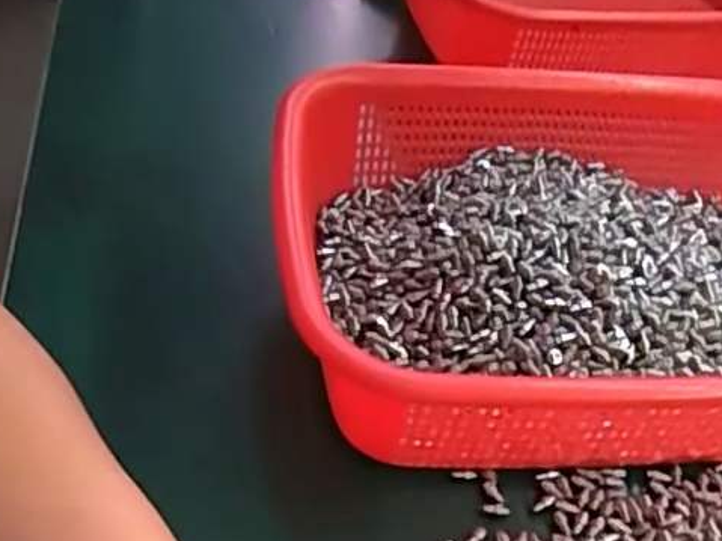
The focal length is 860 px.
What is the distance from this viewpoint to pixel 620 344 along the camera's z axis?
0.350 metres

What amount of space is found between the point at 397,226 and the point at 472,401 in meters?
0.155

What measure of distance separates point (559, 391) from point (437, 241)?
127mm

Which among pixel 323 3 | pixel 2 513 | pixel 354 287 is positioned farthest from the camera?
pixel 323 3

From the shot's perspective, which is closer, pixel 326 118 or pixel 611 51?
pixel 326 118

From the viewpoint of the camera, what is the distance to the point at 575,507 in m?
0.321

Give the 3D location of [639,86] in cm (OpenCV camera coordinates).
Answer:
(14.2, -9.3, 43.3)

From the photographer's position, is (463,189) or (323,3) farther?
(323,3)

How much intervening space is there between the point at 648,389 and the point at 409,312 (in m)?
0.118

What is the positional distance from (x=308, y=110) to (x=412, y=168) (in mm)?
73

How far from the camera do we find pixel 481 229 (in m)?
0.379

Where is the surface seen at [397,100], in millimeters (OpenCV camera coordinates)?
(18, -82, 420)

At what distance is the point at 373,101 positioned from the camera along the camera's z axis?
1.371 feet

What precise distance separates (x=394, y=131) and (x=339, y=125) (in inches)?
1.20

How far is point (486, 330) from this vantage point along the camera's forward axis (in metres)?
0.352

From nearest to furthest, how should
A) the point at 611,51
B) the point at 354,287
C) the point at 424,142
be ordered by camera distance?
the point at 354,287 < the point at 424,142 < the point at 611,51

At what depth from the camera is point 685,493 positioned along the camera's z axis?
1.077 ft

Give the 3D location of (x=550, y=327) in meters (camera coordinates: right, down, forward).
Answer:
(0.078, 0.023, 0.348)

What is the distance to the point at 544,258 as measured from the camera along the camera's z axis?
0.362 m

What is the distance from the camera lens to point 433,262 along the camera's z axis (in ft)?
1.233

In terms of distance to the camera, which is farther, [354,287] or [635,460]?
[354,287]

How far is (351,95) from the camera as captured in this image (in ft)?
1.351

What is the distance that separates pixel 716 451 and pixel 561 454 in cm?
6.6
